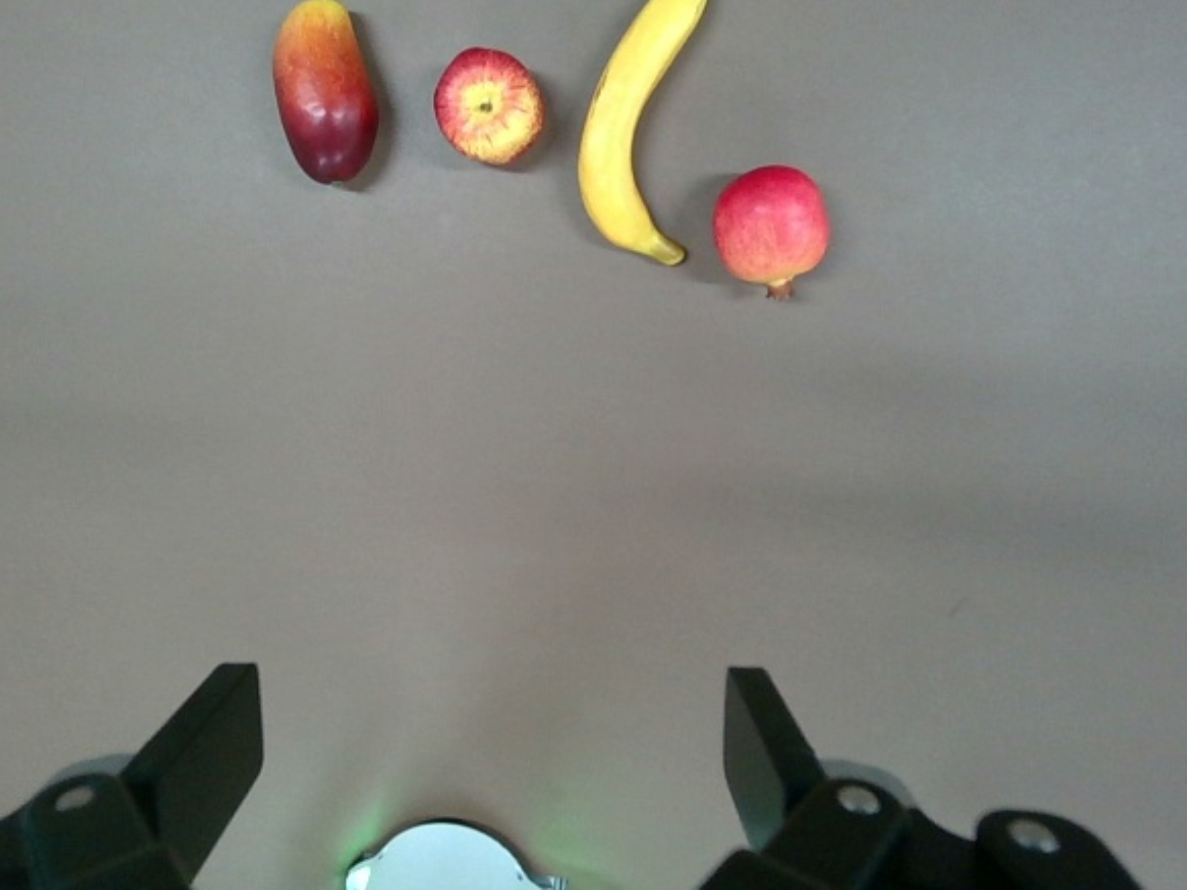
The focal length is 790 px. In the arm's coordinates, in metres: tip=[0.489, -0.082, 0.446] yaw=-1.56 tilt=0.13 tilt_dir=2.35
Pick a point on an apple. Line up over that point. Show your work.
Apple: pixel (487, 94)
Where the gripper would land: (583, 384)
Gap right in the image ~ -0.056 m
Gap up in the image ~ 0.201 m
Image right, in the arm's axes = (cos(yaw), sin(yaw)) = (cos(-1.56), sin(-1.56)) = (0.011, -1.000)
Image up, in the arm's axes = (-sin(yaw), cos(yaw)) = (1.000, 0.011)
Move = gap right * image right + gap up * image up = -0.056 * (0.011, -1.000) + 0.201 * (1.000, 0.011) = (0.200, 0.058) m
Target = tip + move = (0.489, -0.082) + (0.200, 0.058) = (0.689, -0.024) m
Distance to move = sqrt(0.200**2 + 0.058**2) = 0.208 m
Lined up to begin with (within 0.02 m)? 0.208 >= 0.02, so no
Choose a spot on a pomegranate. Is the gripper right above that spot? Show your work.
Pomegranate: pixel (768, 216)
Where the gripper would land: (583, 384)
Gap right in the image ~ 0.123 m
Gap up in the image ~ 0.119 m
Image right, in the arm's axes = (cos(yaw), sin(yaw)) = (cos(-1.56), sin(-1.56)) = (0.011, -1.000)
Image up, in the arm's axes = (-sin(yaw), cos(yaw)) = (1.000, 0.011)
Move = gap right * image right + gap up * image up = 0.123 * (0.011, -1.000) + 0.119 * (1.000, 0.011) = (0.120, -0.122) m
Target = tip + move = (0.489, -0.082) + (0.120, -0.122) = (0.609, -0.204) m
Distance to move = sqrt(0.120**2 + (-0.122)**2) = 0.171 m
Lined up (within 0.02 m)? 0.171 >= 0.02, so no
